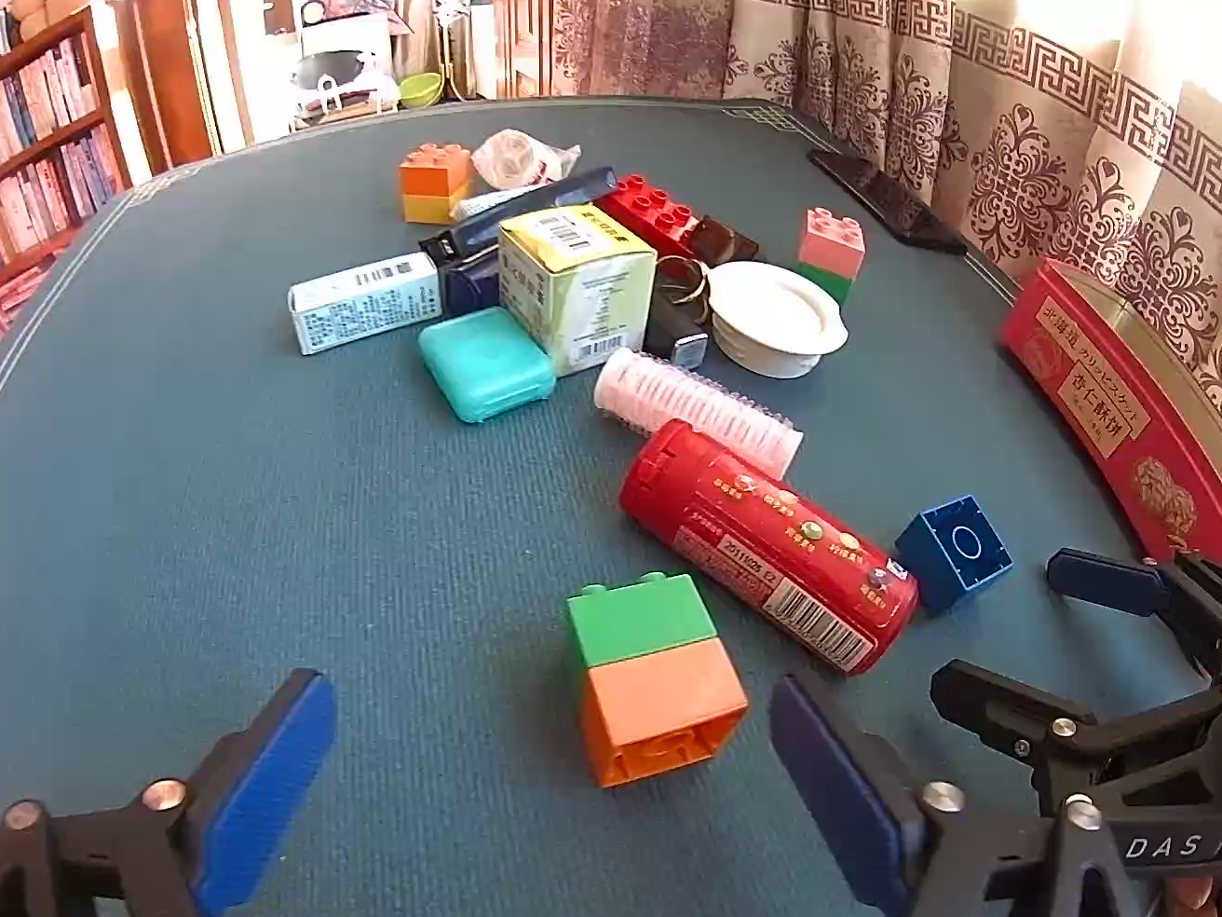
Between the teal plastic box @ x=488, y=366 and the yellow-topped carton @ x=576, y=274, the bigger one in real life is the yellow-topped carton.
Toward the yellow-topped carton @ x=576, y=274, the blue brick @ x=948, y=547 must move in the image in this vertical direction: up.
compared to the teal plastic box @ x=488, y=366, the blue brick @ x=948, y=547 is more to the right in this shot.
Seen from the camera, the offset of the yellow-topped carton @ x=576, y=274 from the teal plastic box @ x=488, y=366 is 3.1 cm right, 2.9 cm up and 1.9 cm back.
